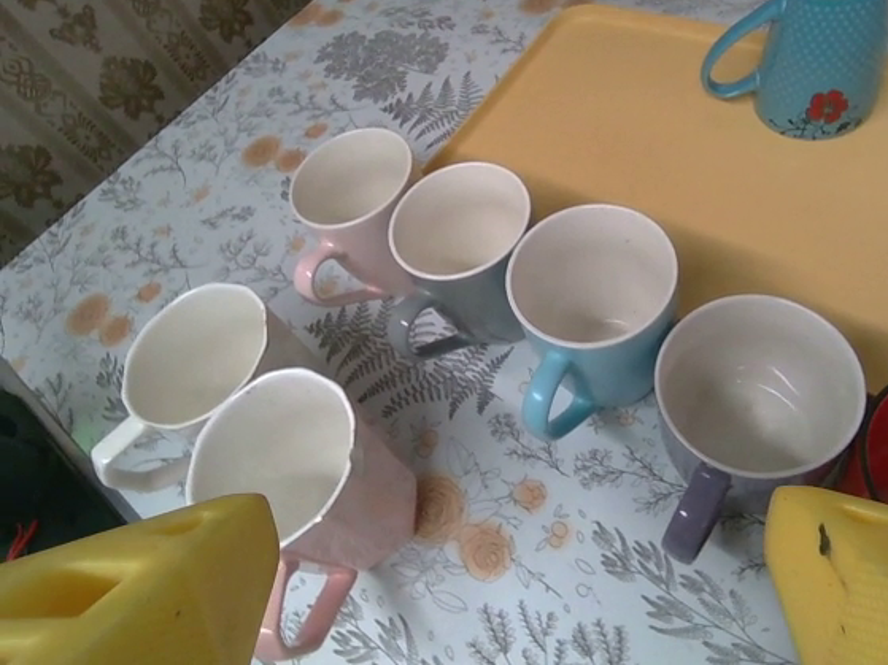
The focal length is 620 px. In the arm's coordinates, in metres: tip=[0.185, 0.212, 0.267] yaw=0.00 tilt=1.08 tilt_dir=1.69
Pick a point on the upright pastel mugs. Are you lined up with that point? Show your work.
Upright pastel mugs: pixel (461, 245)
Spot straight below the gripper: (642, 657)
Gap right in the image: about -0.077 m
Gap up in the image: about 0.220 m
Image right, in the arm's axes = (cos(yaw), sin(yaw)) = (cos(0.00), sin(0.00)) = (1.000, 0.000)
Image up, in the arm's axes = (-sin(yaw), cos(yaw)) = (0.000, 1.000)
Move = gap right * image right + gap up * image up = -0.077 * (1.000, 0.000) + 0.220 * (0.000, 1.000) = (-0.077, 0.220) m
New position = tip + move = (0.185, 0.212) + (-0.077, 0.220) = (0.108, 0.432) m
Distance to move = sqrt((-0.077)^2 + 0.220^2) = 0.233 m
Lined up (within 0.02 m)? 0.233 >= 0.02, so no
